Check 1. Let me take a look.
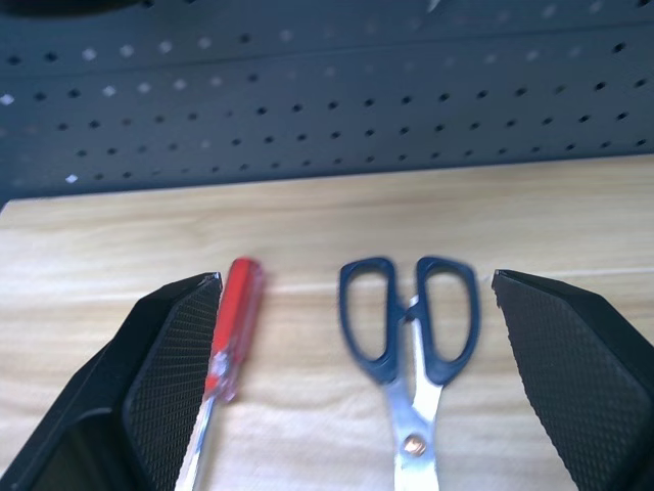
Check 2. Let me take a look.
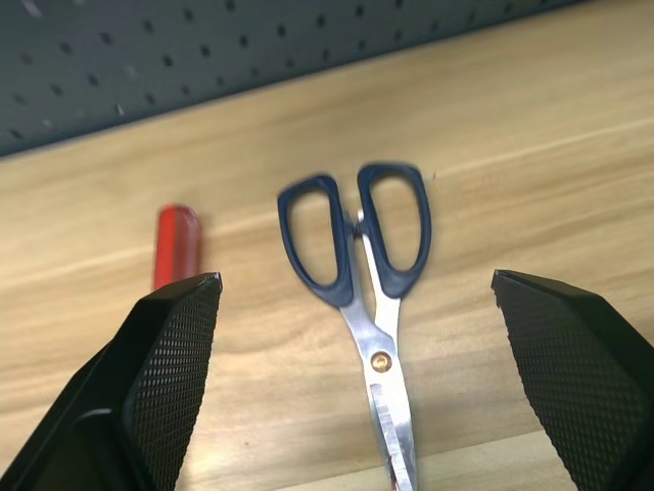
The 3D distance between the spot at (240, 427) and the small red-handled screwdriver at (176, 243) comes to 10 cm.
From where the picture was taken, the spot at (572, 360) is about 7 cm away.
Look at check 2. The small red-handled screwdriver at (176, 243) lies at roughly 22 cm from the camera.
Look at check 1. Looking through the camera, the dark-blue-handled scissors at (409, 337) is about 23 cm away.
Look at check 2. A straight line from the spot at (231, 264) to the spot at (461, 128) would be 16 cm long.
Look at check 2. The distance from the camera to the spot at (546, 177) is 22 cm.
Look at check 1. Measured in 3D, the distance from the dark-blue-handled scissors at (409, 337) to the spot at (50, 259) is 27 cm.
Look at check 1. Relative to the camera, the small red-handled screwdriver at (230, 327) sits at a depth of 23 cm.
